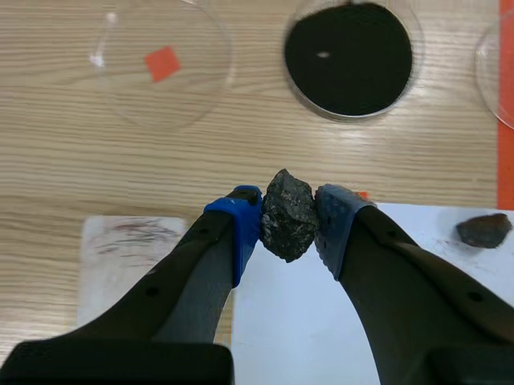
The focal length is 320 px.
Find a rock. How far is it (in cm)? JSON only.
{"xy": [287, 210], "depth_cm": 12.1}
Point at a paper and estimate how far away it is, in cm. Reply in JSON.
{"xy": [289, 322], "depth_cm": 20.0}
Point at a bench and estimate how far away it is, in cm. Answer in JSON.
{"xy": [242, 153], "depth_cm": 21.0}
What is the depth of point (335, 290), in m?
0.200
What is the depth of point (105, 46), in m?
0.218
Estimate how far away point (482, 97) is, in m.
0.209
